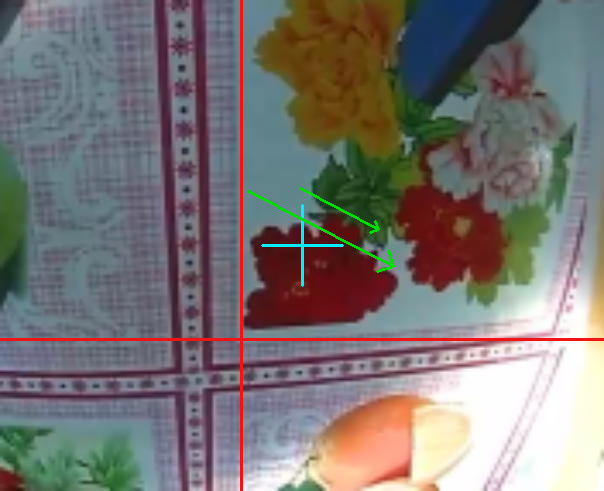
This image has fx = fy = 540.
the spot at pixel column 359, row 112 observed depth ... 5 inches
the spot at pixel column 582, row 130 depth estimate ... 5 inches
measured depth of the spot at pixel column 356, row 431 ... 6 inches
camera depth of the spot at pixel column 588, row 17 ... 5 inches
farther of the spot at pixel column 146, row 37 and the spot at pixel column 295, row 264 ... the spot at pixel column 295, row 264
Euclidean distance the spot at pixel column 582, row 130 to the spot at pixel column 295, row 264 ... 4 inches
